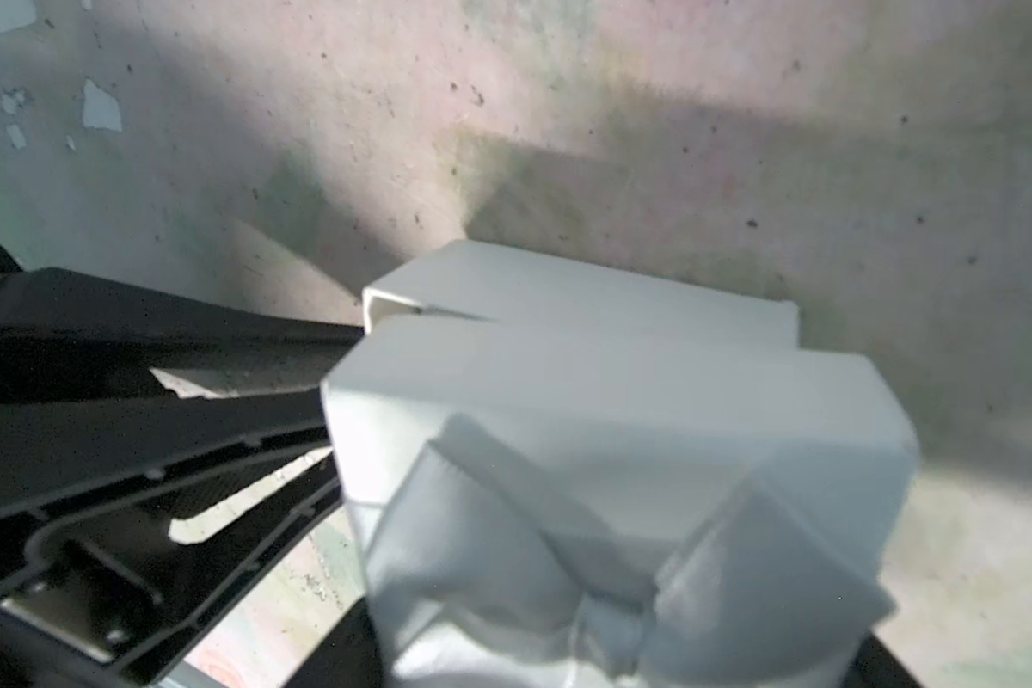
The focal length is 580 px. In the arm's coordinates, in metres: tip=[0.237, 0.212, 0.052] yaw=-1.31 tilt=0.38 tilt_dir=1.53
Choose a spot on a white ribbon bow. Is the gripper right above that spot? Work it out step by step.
White ribbon bow: pixel (724, 614)
Where the gripper would land: (584, 614)
Gap right in the picture ≈ 0.023 m
Gap up in the picture ≈ 0.025 m
Picture right, in the arm's axes = (cos(yaw), sin(yaw)) = (cos(-1.31), sin(-1.31)) = (0.258, -0.966)
Picture up, in the arm's axes = (-sin(yaw), cos(yaw)) = (0.966, 0.258)
Move = gap right × picture right + gap up × picture up = 0.023 × (0.258, -0.966) + 0.025 × (0.966, 0.258) = (0.030, -0.016) m
New position = tip + move = (0.237, 0.212) + (0.030, -0.016) = (0.267, 0.196) m
Distance to move = √(0.030² + (-0.016)²) = 0.034 m
Lined up (within 0.02 m)? 0.034 ≥ 0.02, so no
